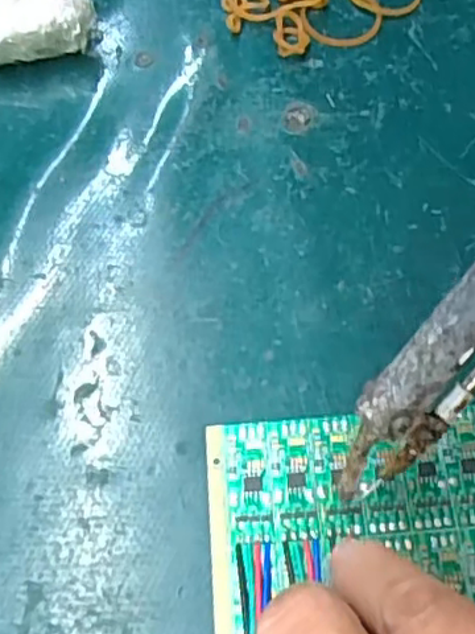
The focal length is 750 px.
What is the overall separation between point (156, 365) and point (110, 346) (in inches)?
0.61

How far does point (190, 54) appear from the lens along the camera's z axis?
0.929 feet

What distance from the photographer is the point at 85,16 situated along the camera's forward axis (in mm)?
269

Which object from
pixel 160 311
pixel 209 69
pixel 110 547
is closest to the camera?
pixel 110 547

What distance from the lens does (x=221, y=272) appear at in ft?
0.80

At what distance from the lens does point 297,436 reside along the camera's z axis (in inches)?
8.61

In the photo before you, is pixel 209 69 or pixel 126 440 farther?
pixel 209 69

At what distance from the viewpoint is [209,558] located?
0.682ft

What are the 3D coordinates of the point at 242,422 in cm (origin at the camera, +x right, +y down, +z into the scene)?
(0.1, 2.9, 22.0)

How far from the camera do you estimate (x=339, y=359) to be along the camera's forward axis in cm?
22.9

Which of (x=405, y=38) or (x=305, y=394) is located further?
(x=405, y=38)

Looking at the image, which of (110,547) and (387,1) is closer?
(110,547)

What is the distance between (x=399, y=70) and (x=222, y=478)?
16.4 centimetres

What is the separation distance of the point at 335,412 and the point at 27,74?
17.1cm

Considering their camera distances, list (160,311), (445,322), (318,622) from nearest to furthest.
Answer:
(318,622) → (445,322) → (160,311)

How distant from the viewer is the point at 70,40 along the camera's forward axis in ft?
0.88

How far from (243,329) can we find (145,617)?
0.270 ft

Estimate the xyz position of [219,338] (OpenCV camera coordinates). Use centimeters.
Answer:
(-0.5, 0.6, 23.3)

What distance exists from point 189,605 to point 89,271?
10.3 cm

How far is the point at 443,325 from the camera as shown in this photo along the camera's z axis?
174 millimetres

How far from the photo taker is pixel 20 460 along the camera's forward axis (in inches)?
8.62

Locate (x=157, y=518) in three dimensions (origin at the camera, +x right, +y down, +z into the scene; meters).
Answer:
(-0.021, 0.053, 0.212)

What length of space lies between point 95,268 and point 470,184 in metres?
0.13
